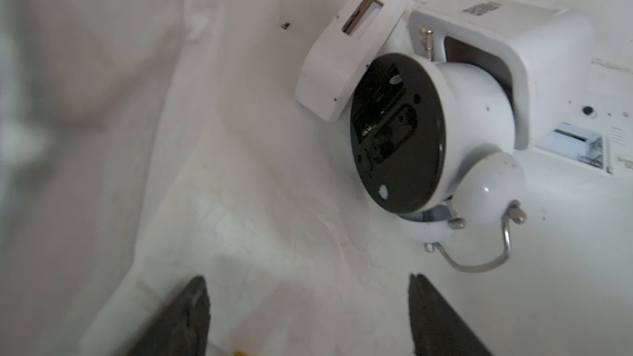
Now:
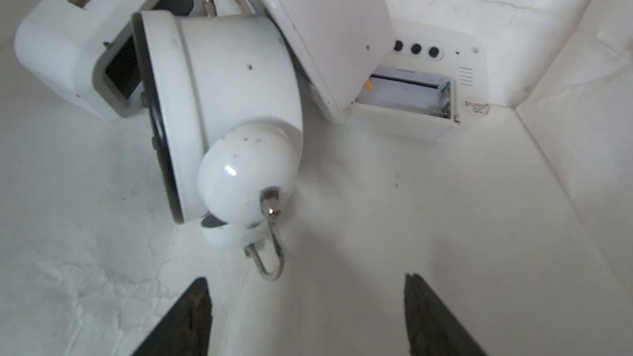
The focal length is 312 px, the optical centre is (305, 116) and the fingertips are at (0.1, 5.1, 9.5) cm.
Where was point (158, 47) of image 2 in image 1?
[441, 87]
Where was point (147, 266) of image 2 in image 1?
[361, 239]
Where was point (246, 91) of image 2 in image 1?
[486, 127]
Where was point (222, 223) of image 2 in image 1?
[445, 221]
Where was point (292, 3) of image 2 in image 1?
[539, 68]
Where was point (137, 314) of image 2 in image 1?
[364, 274]
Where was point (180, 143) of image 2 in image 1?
[450, 158]
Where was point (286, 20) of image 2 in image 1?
[531, 79]
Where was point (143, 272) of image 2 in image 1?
[361, 243]
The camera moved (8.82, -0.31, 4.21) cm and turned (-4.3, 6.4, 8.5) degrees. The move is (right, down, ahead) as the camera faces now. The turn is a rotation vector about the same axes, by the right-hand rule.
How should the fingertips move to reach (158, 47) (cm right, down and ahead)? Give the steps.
In image 1: (441, 87)
Lens distortion: small
With the camera's turn undone = (441, 87) rotated by (4.3, -6.4, -8.5) degrees = (396, 48)
Disparity in x = 396 - 158 = 238 px
Pixels from centre = 396 - 305 = 91 px
Depth = (focal length × move right - pixels from centre × move ahead) / disparity = (312 × 8.82 - 91 × 4.21) / 238 = (2751.84 - 383.11) / 238 = 2368.73 / 238 = 10.0 cm
Right of the camera = (x - centre x) × depth / focal length = (158 - 305) × 10.0 / 312 = -4.7 cm
Down from the camera = (y - centre y) × depth / focal length = (47 - 116) × 10.0 / 312 = -2.2 cm
Offset = (right, down, depth) - fingertips = (-4.7, -2.2, 10.0) - (0.1, 5.1, 9.5) = (-4.8, -7.3, 0.5) cm
Is that point where the fingertips would close? no
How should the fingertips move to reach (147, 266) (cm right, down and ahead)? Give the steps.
In image 1: (361, 239)
Lens distortion: small
With the camera's turn undone = (361, 239) rotated by (4.3, -6.4, -8.5) degrees = (340, 204)
Disparity in x = 340 - 147 = 193 px
Pixels from centre = 340 - 305 = 35 px
Depth = (focal length × move right - pixels from centre × move ahead) / disparity = (312 × 8.82 - 35 × 4.21) / 193 = (2751.84 - 147.35) / 193 = 2604.49 / 193 = 13.5 cm
Right of the camera ≈ -6.9 cm
Down from the camera ≈ 6.0 cm
Offset = (right, down, depth) - fingertips = (-6.9, 6.0, 13.5) - (0.1, 5.1, 9.5) = (-7.0, 0.9, 4.0) cm
Is that point where the fingertips would close? no
